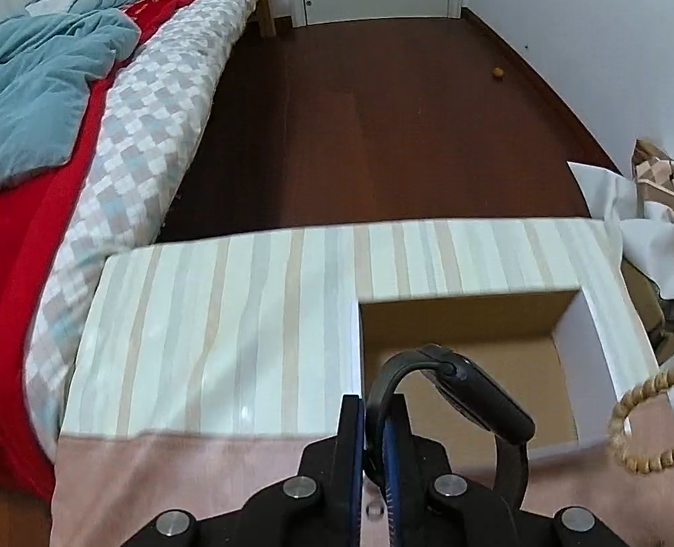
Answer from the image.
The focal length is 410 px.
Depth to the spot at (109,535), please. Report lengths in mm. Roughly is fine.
245 mm
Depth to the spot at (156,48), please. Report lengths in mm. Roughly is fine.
734 mm
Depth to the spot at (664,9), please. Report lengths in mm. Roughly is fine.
587 mm
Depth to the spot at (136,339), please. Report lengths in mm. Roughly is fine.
360 mm
